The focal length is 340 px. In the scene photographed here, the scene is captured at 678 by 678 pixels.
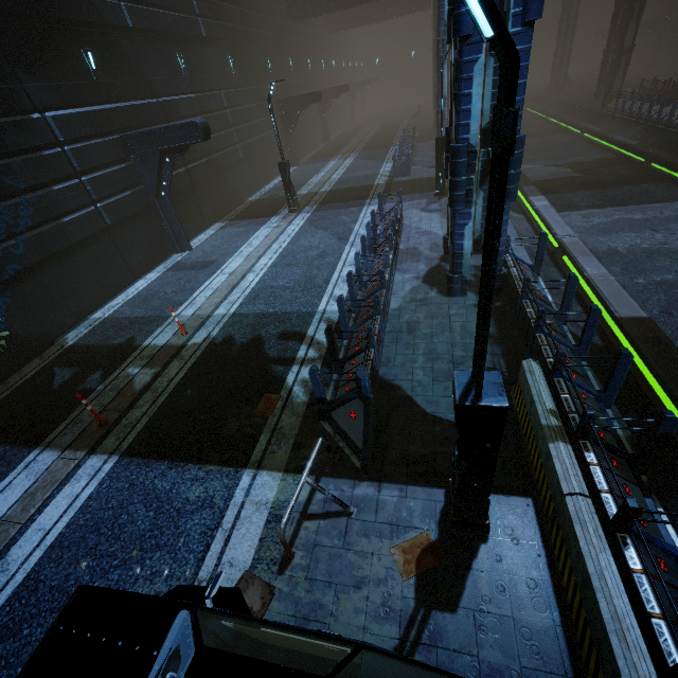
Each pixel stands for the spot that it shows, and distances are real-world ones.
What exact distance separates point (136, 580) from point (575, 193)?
21559 mm

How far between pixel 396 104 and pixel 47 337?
75.1 meters

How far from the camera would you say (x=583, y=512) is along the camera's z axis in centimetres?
379

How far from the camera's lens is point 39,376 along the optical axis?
9.57 metres

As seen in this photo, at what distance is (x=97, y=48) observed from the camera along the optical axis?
12.7 metres

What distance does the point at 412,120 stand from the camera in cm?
4203

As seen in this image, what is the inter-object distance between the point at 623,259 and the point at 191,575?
14594 mm

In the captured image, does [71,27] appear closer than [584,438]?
No

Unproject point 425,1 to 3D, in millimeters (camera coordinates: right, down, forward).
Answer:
(9519, -37200, 37375)

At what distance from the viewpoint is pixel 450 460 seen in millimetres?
5488

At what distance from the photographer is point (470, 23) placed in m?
5.86

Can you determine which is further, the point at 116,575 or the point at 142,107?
the point at 142,107

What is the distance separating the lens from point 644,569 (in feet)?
10.6

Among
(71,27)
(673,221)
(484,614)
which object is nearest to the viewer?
(484,614)

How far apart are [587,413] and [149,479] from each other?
7044 mm

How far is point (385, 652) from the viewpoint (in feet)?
7.84

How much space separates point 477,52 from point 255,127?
2175cm

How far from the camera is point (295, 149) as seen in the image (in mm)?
29078

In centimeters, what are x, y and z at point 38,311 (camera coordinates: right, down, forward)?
(-945, -85, 1066)

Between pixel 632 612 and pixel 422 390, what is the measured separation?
408 cm

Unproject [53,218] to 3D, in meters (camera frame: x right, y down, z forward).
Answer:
(-9.25, -3.90, 10.98)

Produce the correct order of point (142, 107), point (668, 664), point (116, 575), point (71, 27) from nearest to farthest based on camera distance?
point (668, 664) < point (116, 575) < point (71, 27) < point (142, 107)
